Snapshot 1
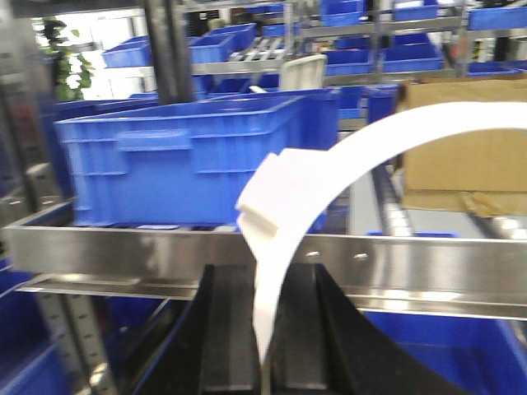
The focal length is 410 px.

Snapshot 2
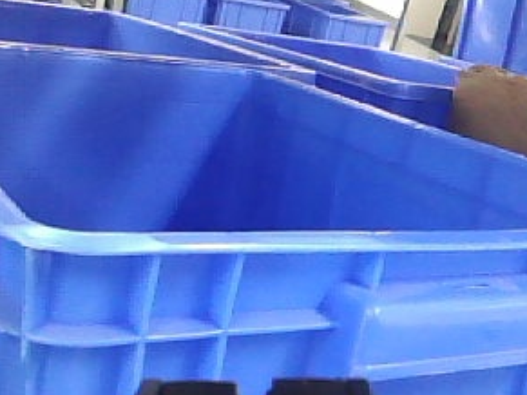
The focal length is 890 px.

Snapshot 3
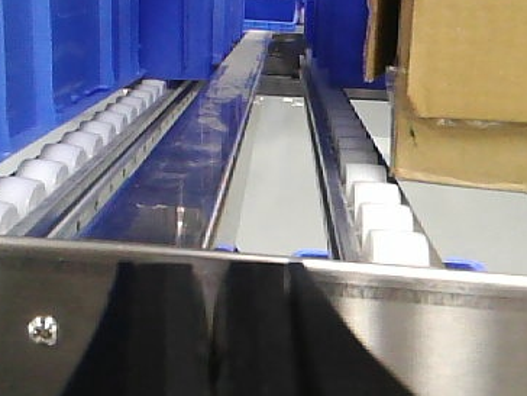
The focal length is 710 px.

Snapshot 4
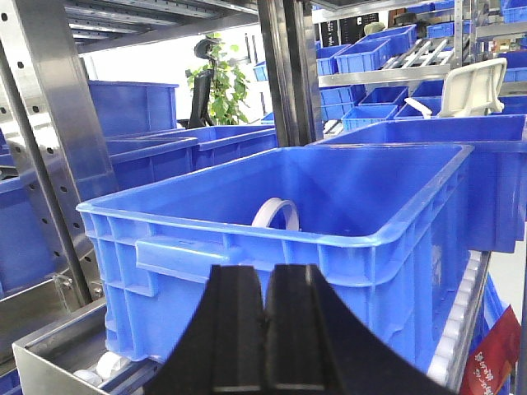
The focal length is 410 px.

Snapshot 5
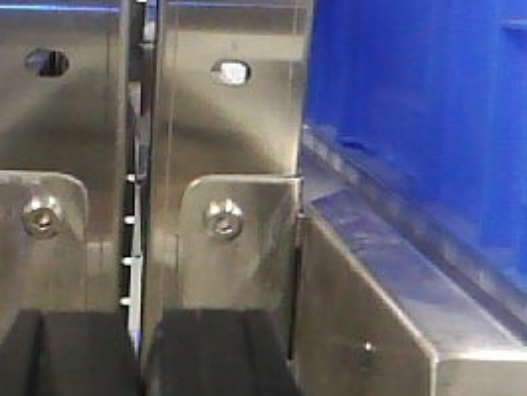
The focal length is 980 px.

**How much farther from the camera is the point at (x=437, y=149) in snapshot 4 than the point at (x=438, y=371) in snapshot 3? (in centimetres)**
40.9 cm

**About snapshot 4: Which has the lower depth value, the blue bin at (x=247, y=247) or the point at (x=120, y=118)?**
The blue bin at (x=247, y=247)

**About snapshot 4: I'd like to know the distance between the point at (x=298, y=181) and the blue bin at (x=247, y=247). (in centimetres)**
About 46.5 cm

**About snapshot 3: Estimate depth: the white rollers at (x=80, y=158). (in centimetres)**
About 39.0 cm

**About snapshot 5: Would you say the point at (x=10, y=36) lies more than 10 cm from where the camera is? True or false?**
True

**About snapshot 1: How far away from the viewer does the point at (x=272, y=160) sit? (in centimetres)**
About 12.6 cm

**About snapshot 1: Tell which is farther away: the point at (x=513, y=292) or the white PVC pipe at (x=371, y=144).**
The point at (x=513, y=292)

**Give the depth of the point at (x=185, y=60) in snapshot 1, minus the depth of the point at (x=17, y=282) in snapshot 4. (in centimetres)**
50.9 cm

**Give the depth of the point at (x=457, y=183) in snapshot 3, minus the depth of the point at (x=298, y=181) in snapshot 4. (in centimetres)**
-38.6 cm

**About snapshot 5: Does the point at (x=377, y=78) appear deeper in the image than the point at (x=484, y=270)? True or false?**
True

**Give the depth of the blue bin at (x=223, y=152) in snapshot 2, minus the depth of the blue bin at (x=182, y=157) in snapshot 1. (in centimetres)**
15.2 cm

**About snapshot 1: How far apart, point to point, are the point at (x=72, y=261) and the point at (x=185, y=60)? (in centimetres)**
About 67.7 cm

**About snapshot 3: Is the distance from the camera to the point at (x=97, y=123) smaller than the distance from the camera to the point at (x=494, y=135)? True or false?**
False

